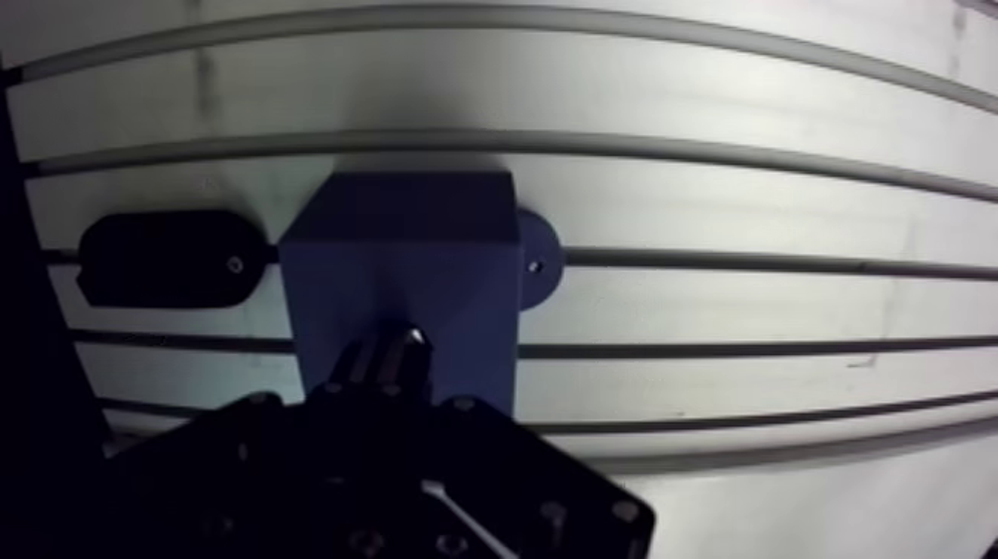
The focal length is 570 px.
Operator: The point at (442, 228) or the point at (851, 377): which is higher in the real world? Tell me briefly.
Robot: Of the point at (442, 228) and the point at (851, 377), the point at (442, 228) is higher.
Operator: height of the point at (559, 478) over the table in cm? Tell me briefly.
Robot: Measured up from the table, the point at (559, 478) is at 14.6 centimeters.
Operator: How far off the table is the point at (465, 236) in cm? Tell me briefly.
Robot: The point at (465, 236) is 6.4 centimeters above the table.
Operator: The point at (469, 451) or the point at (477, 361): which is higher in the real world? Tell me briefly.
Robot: Of the point at (469, 451) and the point at (477, 361), the point at (469, 451) is higher.
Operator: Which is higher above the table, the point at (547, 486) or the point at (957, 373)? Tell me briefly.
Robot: The one that's higher is the point at (547, 486).
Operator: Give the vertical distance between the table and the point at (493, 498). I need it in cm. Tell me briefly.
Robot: Measured up from the table, the point at (493, 498) is at 15.0 centimeters.
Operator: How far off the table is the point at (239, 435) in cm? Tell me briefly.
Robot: Measured up from the table, the point at (239, 435) is at 13.4 centimeters.
